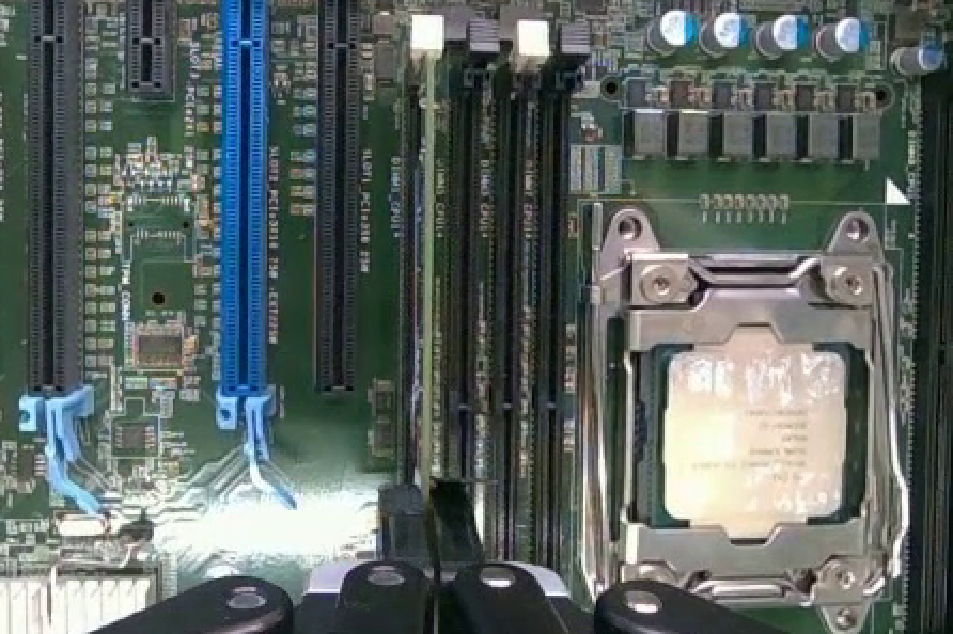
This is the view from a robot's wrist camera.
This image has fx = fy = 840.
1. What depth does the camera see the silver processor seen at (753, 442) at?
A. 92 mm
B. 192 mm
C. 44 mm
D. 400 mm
B. 192 mm
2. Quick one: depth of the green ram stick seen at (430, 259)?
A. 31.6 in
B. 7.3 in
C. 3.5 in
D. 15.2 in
B. 7.3 in
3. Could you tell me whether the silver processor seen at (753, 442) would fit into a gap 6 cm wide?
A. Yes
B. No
A. Yes
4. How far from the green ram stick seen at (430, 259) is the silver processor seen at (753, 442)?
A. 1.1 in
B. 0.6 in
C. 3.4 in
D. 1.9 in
C. 3.4 in
